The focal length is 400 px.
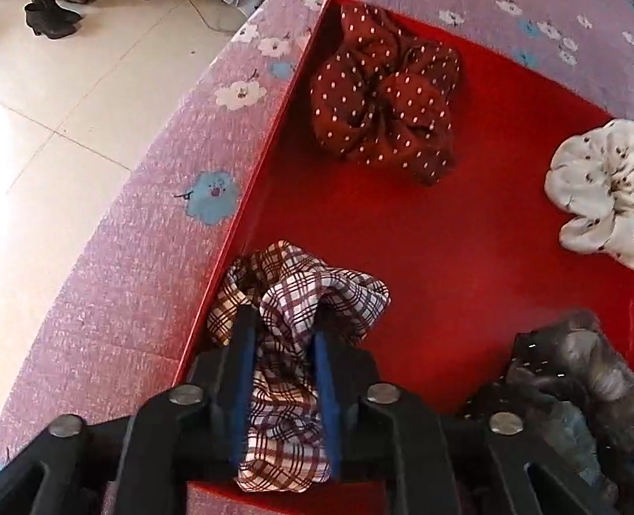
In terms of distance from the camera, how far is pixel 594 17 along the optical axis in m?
0.311

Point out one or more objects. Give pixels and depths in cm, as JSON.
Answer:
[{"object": "white cherry-print scrunchie", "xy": [607, 188], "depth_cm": 17.5}, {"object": "plaid scrunchie", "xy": [289, 299], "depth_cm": 11.3}, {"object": "dark red dotted scrunchie", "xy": [387, 98], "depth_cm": 17.5}, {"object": "red tray", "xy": [471, 272], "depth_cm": 17.7}]

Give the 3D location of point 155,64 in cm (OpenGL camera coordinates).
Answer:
(-53.8, 64.2, -114.9)

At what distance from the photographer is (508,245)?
18.5 centimetres

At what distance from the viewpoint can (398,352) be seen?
0.529 ft

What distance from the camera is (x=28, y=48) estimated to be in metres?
1.137

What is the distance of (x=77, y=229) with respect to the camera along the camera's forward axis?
0.942 meters

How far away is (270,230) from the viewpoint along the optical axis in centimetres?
16.6

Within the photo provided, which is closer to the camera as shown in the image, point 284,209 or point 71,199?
point 284,209

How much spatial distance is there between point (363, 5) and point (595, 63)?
0.260 metres

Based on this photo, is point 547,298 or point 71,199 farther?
point 71,199

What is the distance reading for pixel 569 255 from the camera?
0.621 feet

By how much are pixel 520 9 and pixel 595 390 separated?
0.326 metres

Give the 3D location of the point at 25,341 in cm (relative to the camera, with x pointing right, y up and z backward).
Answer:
(-74.8, -24.2, -82.3)

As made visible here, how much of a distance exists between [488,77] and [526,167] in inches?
2.24

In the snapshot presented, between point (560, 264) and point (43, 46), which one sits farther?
point (43, 46)

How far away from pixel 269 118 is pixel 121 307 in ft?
0.377

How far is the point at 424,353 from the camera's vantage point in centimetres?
16.3
